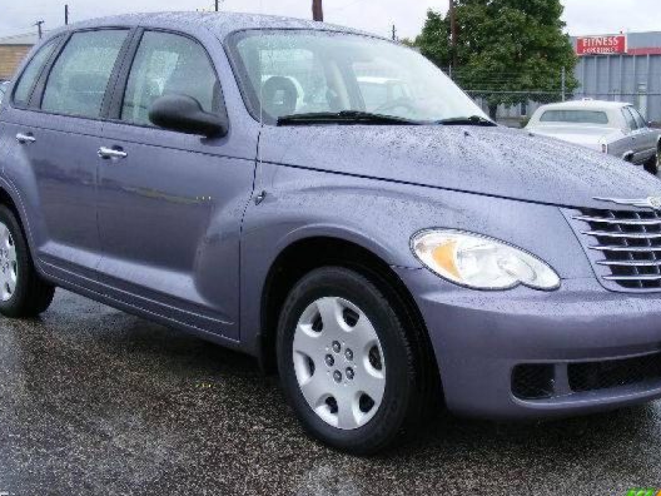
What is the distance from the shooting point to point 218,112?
160 inches

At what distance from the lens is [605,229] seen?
3.25m

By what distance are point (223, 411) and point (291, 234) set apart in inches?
38.0

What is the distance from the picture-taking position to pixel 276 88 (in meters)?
4.07

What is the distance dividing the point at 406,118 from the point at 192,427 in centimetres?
168

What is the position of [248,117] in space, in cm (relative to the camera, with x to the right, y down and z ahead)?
(-35, -57, 395)

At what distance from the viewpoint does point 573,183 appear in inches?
130

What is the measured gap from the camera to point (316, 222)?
3.47 m

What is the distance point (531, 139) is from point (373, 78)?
0.92 meters

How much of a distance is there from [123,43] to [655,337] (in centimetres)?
302

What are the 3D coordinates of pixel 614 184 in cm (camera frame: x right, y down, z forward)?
(106, -24, 340)

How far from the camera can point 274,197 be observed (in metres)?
3.71

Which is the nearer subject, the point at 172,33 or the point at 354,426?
the point at 354,426

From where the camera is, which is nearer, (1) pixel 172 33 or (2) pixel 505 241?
(2) pixel 505 241

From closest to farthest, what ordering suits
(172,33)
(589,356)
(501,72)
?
1. (589,356)
2. (172,33)
3. (501,72)

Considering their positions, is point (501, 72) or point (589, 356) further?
point (501, 72)

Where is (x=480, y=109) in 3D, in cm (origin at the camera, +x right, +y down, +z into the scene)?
(80, -74, 484)

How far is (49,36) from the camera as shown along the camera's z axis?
546cm

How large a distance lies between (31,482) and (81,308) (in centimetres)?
285

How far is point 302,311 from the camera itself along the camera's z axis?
3575 millimetres

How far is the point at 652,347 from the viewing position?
10.6 ft

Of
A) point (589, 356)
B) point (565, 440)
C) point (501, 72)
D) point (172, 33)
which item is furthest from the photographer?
point (501, 72)

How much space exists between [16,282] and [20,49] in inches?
2601
